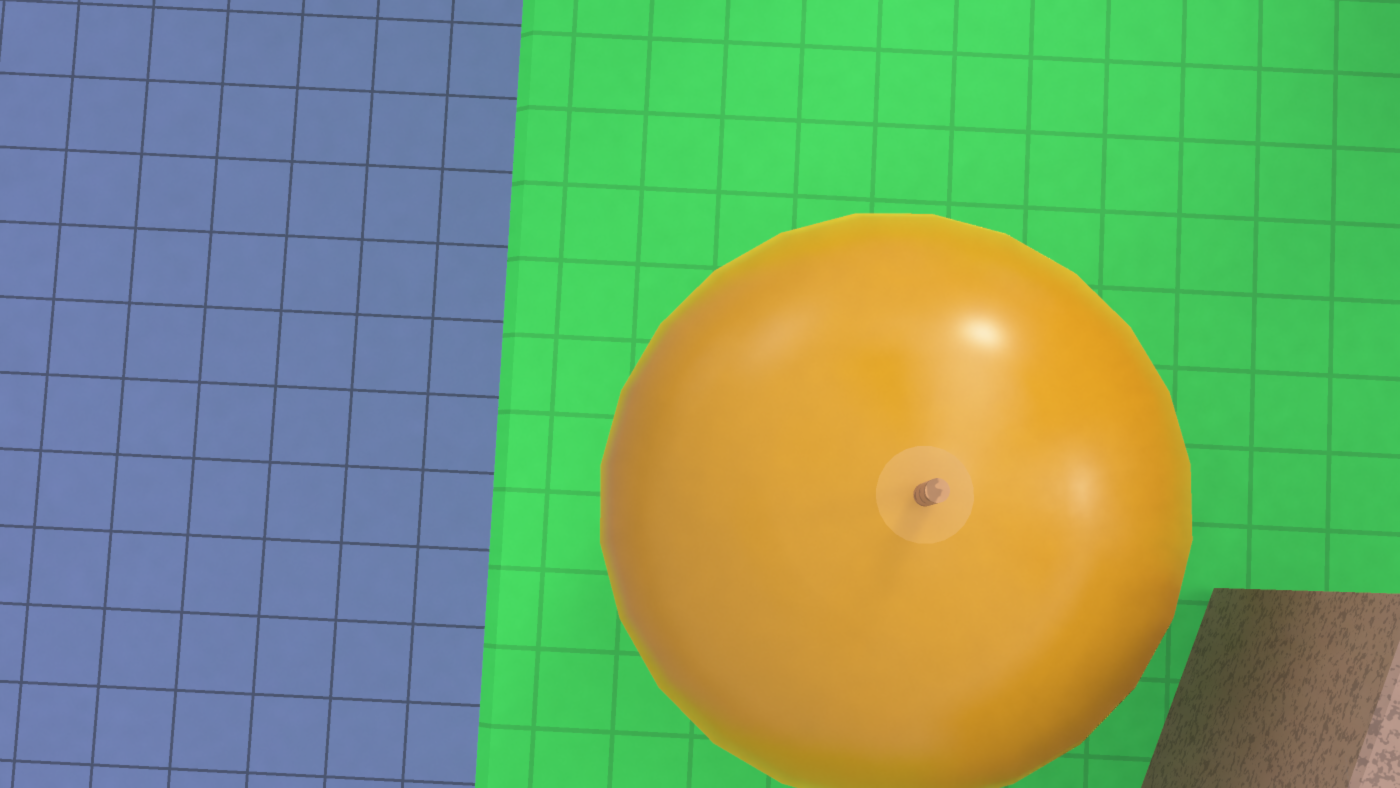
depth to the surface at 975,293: 8.0 inches
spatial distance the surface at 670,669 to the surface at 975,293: 2.2 inches
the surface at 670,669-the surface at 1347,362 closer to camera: The surface at 670,669
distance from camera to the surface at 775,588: 7.8 inches
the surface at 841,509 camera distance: 7.7 inches
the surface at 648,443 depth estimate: 8.3 inches
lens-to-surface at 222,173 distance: 39.2 inches
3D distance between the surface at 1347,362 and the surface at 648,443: 4.5 inches
